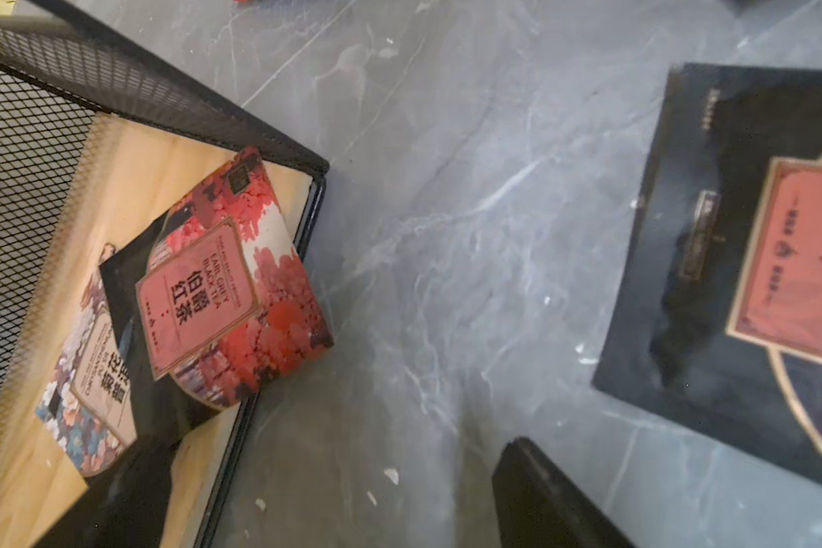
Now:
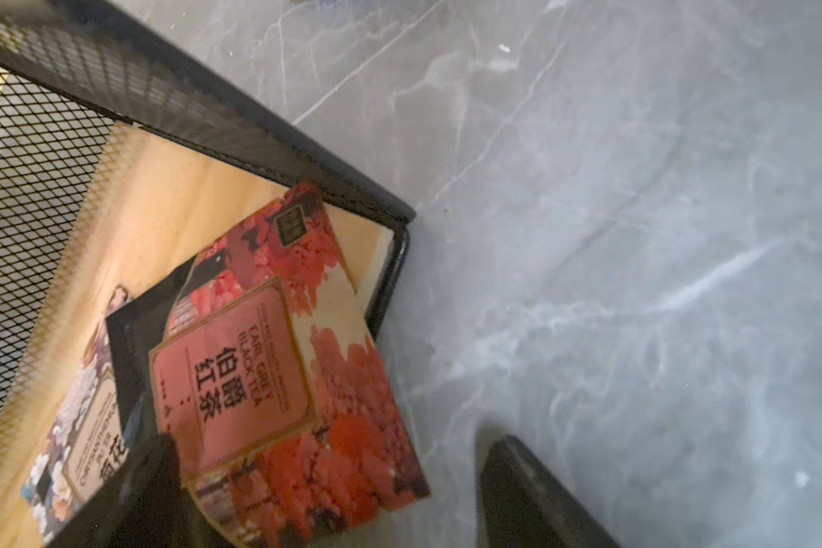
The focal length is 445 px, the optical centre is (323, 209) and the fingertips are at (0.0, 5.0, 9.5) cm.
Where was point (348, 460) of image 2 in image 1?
[280, 331]
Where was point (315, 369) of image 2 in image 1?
[257, 276]
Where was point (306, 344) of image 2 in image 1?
[251, 260]
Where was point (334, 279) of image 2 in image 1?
[270, 213]
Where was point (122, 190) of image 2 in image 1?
[105, 171]
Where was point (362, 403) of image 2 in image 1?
[289, 293]
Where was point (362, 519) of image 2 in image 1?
[290, 367]
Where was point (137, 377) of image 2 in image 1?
[126, 306]
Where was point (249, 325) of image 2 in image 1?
[210, 253]
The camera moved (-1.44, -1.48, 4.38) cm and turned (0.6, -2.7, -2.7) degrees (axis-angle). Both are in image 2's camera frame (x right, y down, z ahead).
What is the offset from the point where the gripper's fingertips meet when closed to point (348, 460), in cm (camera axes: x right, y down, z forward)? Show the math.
In image 1: (280, 331)
Lens distortion: small
With the camera's turn undone = (280, 331) rotated by (-0.6, 2.7, 2.7) degrees = (295, 334)
Disparity in y = 334 - 460 = -126 px
Pixels from centre = 334 - 209 = 125 px
Depth = (focal length * move down - pixels from centre * move ahead) / disparity = (445 * (-1.48) - 125 * 4.38) / (-126) = (-658.6 - 547.5) / (-126) = -1206.1 / (-126) = 9.6 cm
Right of the camera ≈ 0.5 cm
Down from the camera ≈ 5.1 cm
Offset = (right, down, depth) - fingertips = (0.5, 5.1, 9.6) - (0.0, 5.0, 9.5) = (0.5, 0.1, 0.1) cm
Between the fingers? yes
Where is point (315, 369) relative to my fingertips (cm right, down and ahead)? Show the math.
In image 1: (257, 276)
Lens distortion: small
With the camera's turn undone = (257, 276) rotated by (-0.6, 2.7, 2.7) degrees = (275, 278)
Disparity in y = 278 - 369 = -91 px
Pixels from centre = 278 - 209 = 69 px
Depth = (focal length * move down - pixels from centre * move ahead) / disparity = (445 * (-1.48) - 69 * 4.38) / (-91) = (-658.6 - 302.22) / (-91) = -960.82 / (-91) = 10.6 cm
Right of the camera ≈ -0.2 cm
Down from the camera ≈ 3.6 cm
Offset = (right, down, depth) - fingertips = (-0.2, 3.6, 10.6) - (0.0, 5.0, 9.5) = (-0.2, -1.4, 1.1) cm
Between the fingers? no
